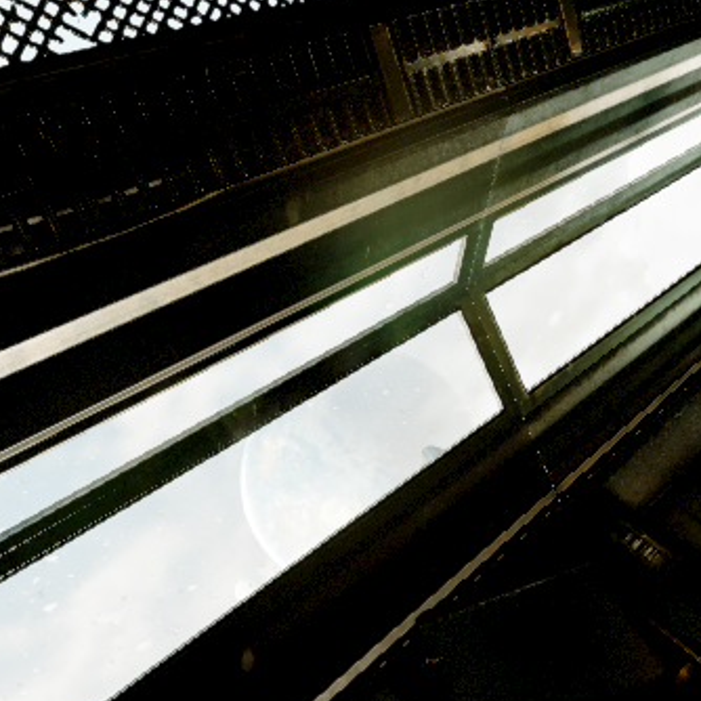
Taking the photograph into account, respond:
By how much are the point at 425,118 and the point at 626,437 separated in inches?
94.3

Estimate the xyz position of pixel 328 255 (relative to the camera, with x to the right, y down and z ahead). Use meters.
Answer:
(-0.09, -0.35, 2.55)

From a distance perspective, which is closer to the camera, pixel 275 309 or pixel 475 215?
pixel 275 309

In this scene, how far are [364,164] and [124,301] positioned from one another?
978mm

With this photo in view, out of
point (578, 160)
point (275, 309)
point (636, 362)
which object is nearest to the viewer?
point (275, 309)

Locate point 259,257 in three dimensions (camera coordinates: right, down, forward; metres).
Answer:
(-0.31, -0.31, 2.29)

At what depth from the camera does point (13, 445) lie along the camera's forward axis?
1.99 meters

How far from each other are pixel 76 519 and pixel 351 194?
5.00ft

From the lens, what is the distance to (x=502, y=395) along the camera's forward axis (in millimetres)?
3515

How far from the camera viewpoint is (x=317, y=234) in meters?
2.44

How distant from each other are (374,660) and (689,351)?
2941mm

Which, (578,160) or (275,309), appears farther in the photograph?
(578,160)

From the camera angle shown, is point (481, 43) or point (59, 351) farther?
point (481, 43)

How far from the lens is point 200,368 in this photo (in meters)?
2.39

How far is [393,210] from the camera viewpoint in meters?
2.68

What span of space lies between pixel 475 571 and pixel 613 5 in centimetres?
278

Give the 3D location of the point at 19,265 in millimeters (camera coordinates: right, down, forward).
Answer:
(-867, -218, 1754)

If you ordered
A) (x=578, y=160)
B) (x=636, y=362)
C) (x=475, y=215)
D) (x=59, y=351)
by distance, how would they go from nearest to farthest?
(x=59, y=351), (x=475, y=215), (x=578, y=160), (x=636, y=362)

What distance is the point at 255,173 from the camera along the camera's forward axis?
218 cm

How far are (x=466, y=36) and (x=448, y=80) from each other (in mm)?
216

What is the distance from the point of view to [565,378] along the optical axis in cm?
378

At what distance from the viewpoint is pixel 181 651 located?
8.07 ft

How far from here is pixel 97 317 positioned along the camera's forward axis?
196cm
